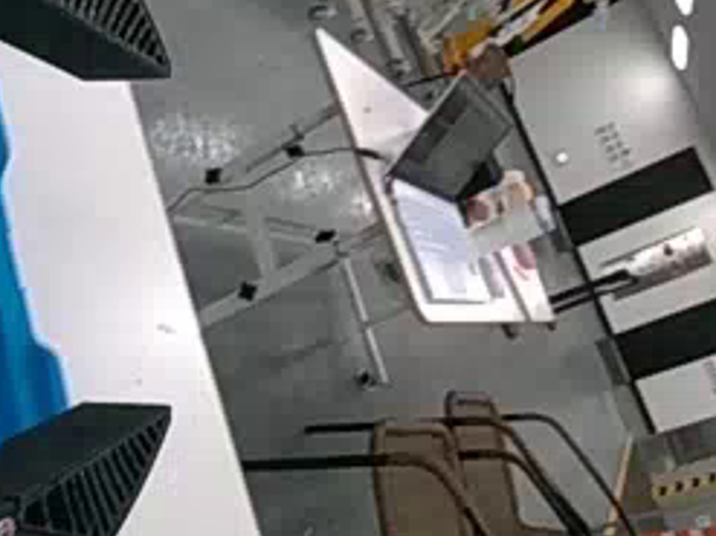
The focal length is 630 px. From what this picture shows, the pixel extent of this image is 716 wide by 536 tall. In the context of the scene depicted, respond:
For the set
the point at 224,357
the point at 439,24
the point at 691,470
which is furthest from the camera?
the point at 691,470

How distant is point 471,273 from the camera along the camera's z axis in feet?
4.417

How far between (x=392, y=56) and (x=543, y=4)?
7.475 feet

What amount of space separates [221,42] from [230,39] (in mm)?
89

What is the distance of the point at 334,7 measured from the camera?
3.566 metres

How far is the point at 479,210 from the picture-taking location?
60.92 inches

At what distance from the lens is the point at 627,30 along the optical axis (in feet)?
24.404

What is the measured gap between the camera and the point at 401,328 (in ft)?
8.984

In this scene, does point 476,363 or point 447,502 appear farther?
point 476,363

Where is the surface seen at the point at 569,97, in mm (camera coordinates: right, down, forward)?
(2712, -2193, 7812)

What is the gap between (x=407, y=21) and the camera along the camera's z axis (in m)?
5.253

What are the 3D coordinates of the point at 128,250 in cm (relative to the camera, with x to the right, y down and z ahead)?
(-15.2, -1.2, 42.8)

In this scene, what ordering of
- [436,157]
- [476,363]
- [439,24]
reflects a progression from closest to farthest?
[436,157] → [476,363] → [439,24]

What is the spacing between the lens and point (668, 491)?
6873mm

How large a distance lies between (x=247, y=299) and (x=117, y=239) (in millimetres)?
869

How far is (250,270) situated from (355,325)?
0.577 metres

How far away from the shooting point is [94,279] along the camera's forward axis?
15.43 inches

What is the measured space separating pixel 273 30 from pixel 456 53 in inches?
144.75

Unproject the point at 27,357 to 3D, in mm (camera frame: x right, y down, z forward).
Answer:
(-130, 35, 257)

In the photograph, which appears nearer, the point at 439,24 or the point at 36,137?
the point at 36,137

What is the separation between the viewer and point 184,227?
175.1cm

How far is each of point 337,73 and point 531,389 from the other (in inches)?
142.08

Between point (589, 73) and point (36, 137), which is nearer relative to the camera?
point (36, 137)
